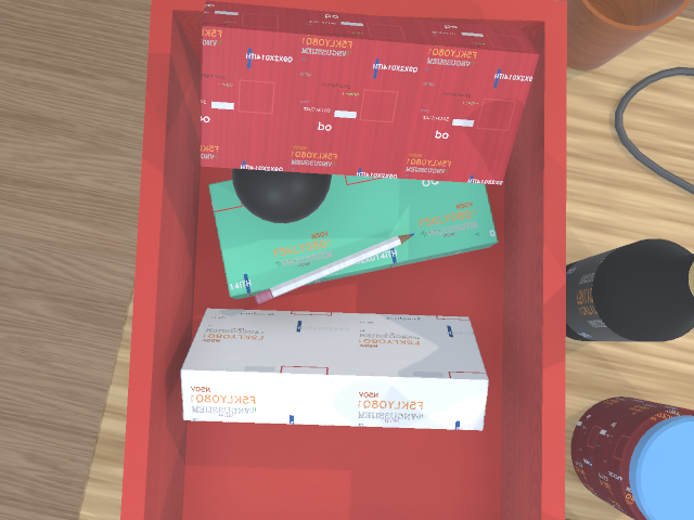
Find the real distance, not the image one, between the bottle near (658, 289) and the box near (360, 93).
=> approximately 0.193m
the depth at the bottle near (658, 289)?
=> approximately 0.411m
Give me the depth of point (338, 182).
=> approximately 0.558m
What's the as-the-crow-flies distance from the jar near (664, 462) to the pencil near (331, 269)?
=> approximately 0.241m
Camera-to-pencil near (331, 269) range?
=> approximately 0.541m
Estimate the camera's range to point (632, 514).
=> approximately 0.473m
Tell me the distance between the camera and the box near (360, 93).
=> approximately 0.441m
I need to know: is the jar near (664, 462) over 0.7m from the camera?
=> nope
